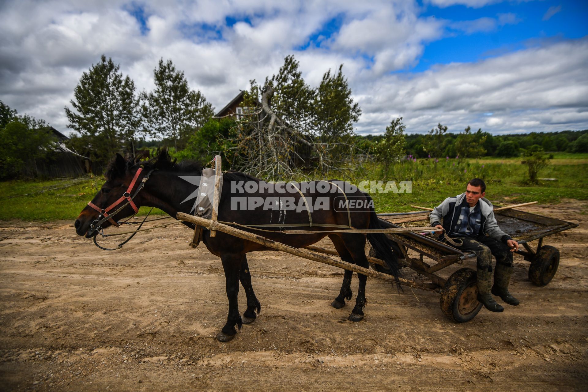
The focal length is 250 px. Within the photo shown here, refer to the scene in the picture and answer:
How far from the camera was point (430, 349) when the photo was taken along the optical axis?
8.79ft

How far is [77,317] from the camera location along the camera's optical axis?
3.29 m

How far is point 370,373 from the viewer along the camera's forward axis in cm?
242

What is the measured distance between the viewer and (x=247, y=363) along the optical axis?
2.59 m

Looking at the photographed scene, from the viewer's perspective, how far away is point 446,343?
109 inches

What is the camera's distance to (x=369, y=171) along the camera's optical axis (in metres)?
11.4

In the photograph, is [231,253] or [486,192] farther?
[486,192]

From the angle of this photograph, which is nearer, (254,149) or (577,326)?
(577,326)

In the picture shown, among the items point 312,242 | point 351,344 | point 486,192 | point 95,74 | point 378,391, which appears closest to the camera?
point 378,391

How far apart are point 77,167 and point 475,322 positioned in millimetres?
28748

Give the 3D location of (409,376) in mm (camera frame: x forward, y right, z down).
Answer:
(2363, 1108, 1735)

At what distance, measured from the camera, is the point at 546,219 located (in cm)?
433

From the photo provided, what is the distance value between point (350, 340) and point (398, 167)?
462 inches

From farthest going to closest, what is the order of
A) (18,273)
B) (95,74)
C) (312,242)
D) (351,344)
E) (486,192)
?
(95,74) → (486,192) → (18,273) → (312,242) → (351,344)

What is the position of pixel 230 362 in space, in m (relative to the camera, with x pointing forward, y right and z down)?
(2.60, -0.68, 1.76)

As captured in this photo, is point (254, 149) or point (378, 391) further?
point (254, 149)

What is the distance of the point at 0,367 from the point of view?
2.58 meters

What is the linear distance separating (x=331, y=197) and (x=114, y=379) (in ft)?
9.84

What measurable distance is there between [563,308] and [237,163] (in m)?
9.86

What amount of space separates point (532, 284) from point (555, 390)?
7.65 ft

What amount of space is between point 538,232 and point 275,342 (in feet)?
13.9

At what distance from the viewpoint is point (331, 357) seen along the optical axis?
2625mm

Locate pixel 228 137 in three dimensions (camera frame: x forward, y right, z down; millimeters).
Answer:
(10812, -2888, -2552)
